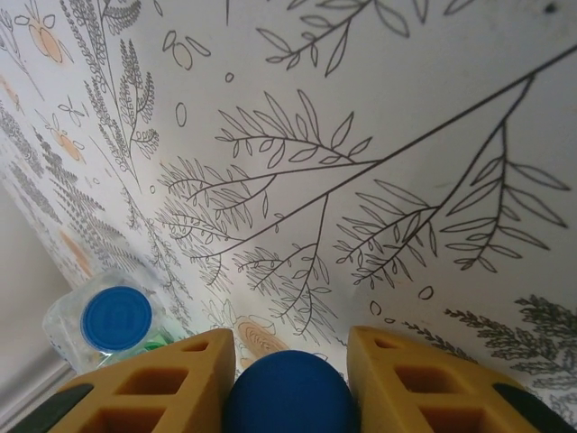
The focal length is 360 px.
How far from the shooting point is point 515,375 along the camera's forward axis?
7.0 centimetres

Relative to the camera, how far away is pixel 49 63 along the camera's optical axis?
12.2 cm

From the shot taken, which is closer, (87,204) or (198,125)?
(198,125)

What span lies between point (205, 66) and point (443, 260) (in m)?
0.061

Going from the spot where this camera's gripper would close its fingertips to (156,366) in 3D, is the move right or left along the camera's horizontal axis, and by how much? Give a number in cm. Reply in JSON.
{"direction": "left", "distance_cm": 2.7}

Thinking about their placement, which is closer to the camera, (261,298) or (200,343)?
(200,343)

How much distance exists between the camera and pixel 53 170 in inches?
8.03

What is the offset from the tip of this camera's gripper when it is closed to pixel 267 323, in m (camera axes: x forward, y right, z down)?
(0.041, -0.009, 0.007)

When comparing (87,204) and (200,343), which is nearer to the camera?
(200,343)

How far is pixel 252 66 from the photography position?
66 millimetres

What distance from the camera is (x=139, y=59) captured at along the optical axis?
87 mm

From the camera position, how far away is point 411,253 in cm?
6.8

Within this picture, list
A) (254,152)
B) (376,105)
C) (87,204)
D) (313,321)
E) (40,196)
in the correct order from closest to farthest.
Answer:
(376,105)
(254,152)
(313,321)
(87,204)
(40,196)

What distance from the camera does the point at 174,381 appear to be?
0.235 ft

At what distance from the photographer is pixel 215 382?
0.250 ft

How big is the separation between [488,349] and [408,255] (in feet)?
0.082

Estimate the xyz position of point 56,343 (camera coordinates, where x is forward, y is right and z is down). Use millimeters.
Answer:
(206, -137, 75)

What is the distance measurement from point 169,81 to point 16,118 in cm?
15.8

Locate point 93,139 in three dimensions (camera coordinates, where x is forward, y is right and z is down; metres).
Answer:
(0.137, -0.076, -0.030)

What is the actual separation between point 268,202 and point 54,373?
2.828ft

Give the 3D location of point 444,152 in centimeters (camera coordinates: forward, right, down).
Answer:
(5.3, 2.3, -0.9)

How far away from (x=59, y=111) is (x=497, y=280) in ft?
0.532

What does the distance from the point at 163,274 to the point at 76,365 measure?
3.44 inches

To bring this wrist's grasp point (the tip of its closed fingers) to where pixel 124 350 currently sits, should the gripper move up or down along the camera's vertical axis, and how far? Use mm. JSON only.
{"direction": "down", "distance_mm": 35}

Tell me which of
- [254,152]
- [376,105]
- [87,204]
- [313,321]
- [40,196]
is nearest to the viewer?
[376,105]

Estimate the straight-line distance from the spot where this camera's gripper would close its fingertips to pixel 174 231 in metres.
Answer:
0.070

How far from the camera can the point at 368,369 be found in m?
0.075
